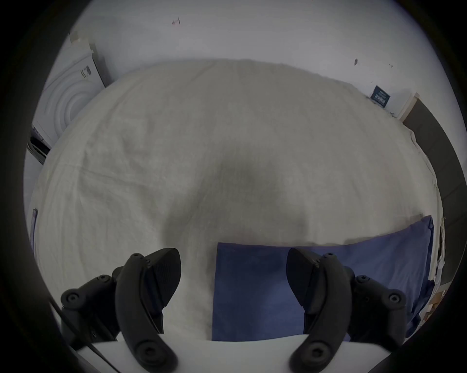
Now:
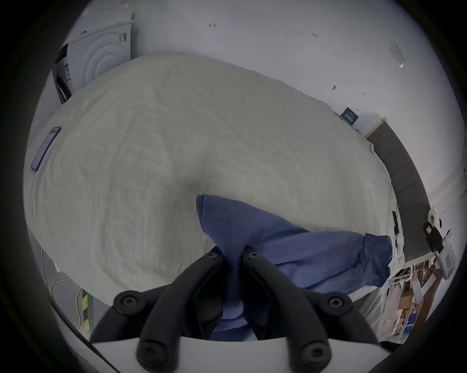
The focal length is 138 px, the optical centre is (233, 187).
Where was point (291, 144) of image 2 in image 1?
[328, 227]
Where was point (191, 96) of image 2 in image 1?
[121, 153]
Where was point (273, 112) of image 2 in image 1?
[283, 133]
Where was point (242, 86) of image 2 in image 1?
[220, 88]
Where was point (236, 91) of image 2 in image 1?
[204, 105]
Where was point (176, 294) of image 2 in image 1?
on the gripper
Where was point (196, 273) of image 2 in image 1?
on the gripper
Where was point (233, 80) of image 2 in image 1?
[207, 82]
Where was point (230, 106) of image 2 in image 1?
[181, 156]
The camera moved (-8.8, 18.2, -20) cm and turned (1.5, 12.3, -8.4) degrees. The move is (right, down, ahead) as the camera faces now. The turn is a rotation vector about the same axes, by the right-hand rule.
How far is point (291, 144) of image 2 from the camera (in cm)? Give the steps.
In image 1: (328, 227)
Lens distortion: too large to triangulate
Estimated depth: about 35.1 cm
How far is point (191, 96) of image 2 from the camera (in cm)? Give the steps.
In image 1: (121, 153)
Lens distortion: too large to triangulate
Estimated depth: about 33.4 cm
